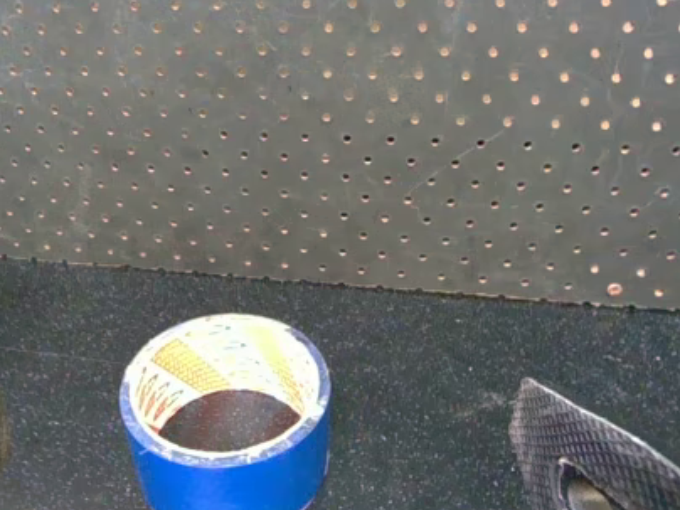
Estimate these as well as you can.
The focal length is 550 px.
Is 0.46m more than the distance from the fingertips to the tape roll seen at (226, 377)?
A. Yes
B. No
A. Yes
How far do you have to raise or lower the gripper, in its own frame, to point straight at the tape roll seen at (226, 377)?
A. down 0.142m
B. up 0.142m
A. down 0.142m
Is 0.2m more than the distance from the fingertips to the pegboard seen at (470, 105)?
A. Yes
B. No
B. No
